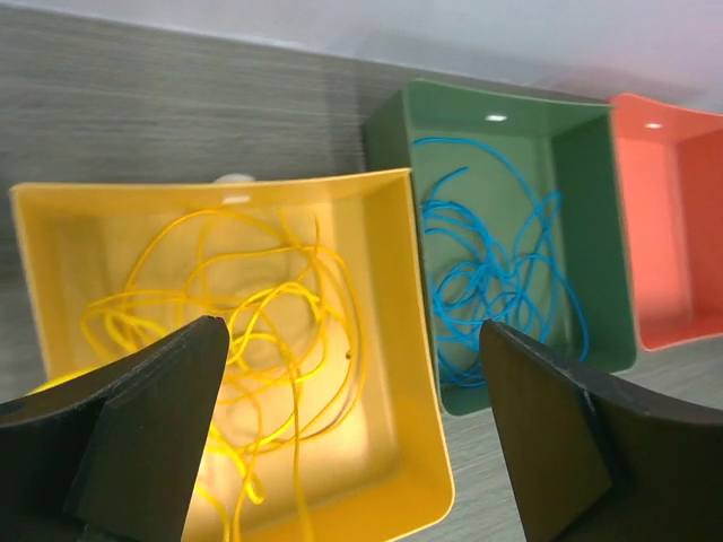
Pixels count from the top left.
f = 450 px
Tell me the distance between the camera and the spot at pixel (668, 114). I need it in millimeters. 375 millimeters
Identify whichever of the spot at pixel (1, 160) and the spot at pixel (461, 398) lies farther from the camera. the spot at pixel (461, 398)
Which has the larger depth value, the spot at pixel (137, 225) or the spot at pixel (552, 121)? the spot at pixel (552, 121)
Depth to the spot at pixel (412, 404), please. I need it in millimeters. 272 millimeters
From where this photo was taken, how far away is the spot at pixel (588, 500)? I need it in millimeters. 80 millimeters
